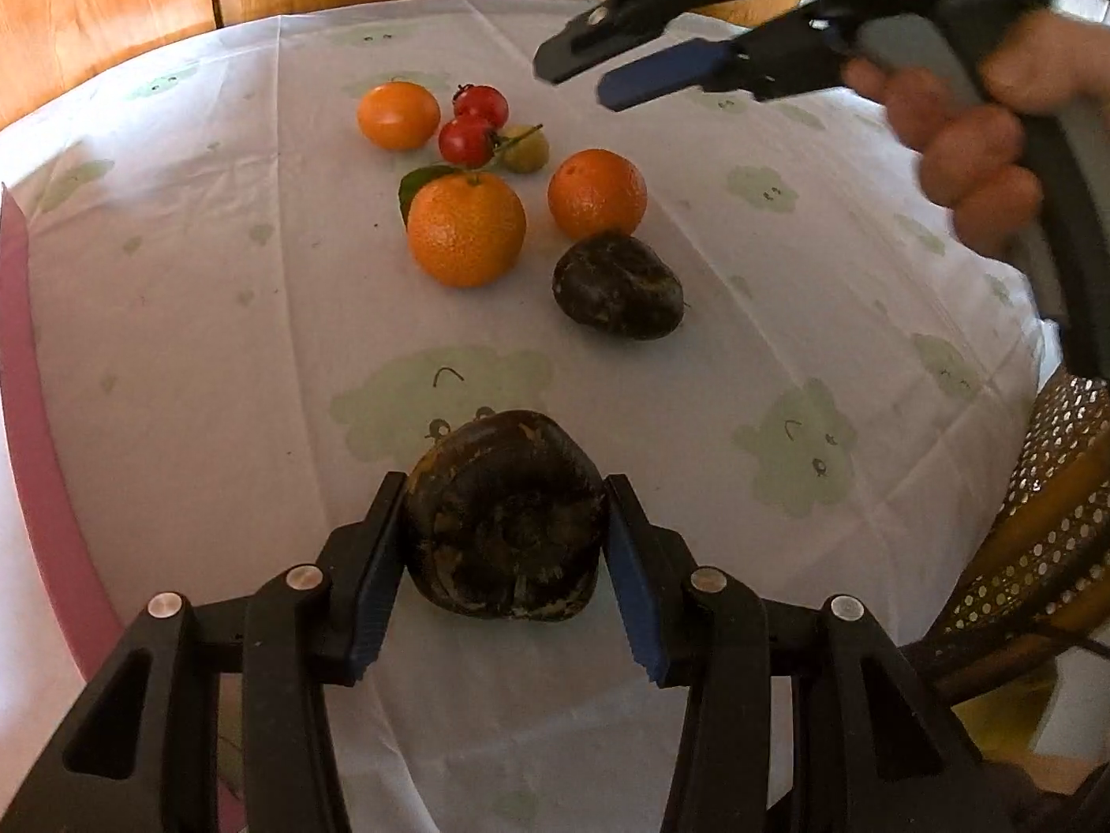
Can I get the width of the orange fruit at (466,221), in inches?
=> 1.6 in.
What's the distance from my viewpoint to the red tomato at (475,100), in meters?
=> 0.222 m.
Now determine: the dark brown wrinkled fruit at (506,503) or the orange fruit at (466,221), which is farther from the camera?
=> The orange fruit.
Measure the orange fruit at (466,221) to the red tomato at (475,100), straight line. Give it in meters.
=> 0.111 m.
